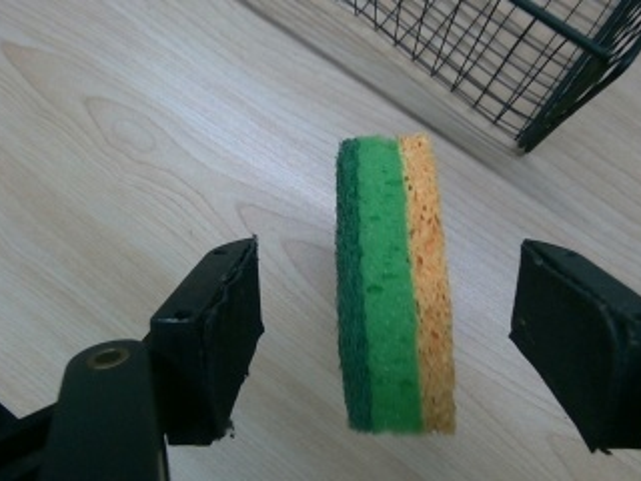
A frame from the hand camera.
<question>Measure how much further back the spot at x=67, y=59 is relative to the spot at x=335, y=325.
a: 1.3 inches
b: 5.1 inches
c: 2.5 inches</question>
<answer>a: 1.3 inches</answer>
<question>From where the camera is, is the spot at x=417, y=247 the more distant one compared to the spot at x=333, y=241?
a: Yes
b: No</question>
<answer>b: No</answer>
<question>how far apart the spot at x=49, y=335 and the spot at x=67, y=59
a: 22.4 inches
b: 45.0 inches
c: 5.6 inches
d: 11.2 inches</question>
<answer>c: 5.6 inches</answer>
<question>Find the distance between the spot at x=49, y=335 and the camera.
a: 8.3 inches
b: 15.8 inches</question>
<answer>a: 8.3 inches</answer>
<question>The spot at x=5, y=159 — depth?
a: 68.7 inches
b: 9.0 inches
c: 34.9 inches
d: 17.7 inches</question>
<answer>b: 9.0 inches</answer>
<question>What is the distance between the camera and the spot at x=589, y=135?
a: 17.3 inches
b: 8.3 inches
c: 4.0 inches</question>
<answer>b: 8.3 inches</answer>
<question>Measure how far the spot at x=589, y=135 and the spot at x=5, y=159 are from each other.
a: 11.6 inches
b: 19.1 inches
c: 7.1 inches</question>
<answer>a: 11.6 inches</answer>
